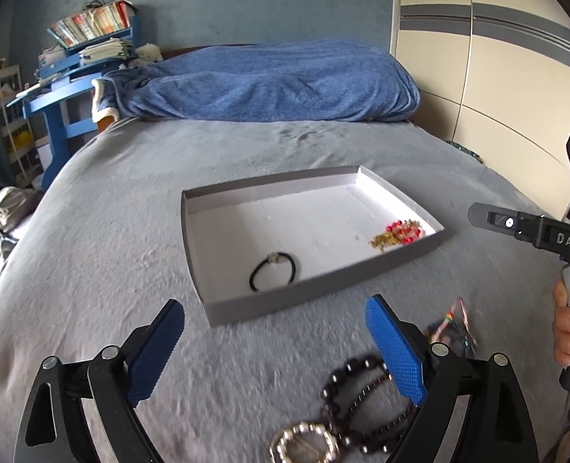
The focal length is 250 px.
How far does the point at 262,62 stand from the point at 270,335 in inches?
43.87

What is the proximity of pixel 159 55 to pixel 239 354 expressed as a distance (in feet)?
5.60

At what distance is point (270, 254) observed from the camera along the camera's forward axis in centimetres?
26.2

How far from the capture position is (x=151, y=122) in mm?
768

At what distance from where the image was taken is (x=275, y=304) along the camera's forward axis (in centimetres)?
20.1

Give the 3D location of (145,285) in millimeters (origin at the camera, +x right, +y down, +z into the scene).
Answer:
(-144, 56, 221)

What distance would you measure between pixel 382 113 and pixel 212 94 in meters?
0.70

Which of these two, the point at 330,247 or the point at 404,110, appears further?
the point at 404,110

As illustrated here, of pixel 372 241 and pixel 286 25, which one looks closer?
pixel 372 241

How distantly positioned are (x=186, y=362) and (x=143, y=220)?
0.22 meters

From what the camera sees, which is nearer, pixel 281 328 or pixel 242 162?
pixel 281 328

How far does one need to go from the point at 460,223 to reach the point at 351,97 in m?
0.73

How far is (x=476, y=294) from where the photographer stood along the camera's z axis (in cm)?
22.8

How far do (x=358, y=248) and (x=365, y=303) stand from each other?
81 millimetres

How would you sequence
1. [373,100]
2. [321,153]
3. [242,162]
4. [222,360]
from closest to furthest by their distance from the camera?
[222,360]
[242,162]
[321,153]
[373,100]

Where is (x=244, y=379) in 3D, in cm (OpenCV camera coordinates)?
(-3.0, 11.2, 16.0)

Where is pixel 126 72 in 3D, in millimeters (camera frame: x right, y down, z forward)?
(-700, -719, 754)

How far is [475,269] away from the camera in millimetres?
261

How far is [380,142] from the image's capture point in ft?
2.22

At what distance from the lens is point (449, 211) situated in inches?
14.87

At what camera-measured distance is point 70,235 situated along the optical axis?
260 mm

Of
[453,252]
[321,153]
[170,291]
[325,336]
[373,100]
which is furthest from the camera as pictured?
[373,100]

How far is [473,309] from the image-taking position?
0.694 feet
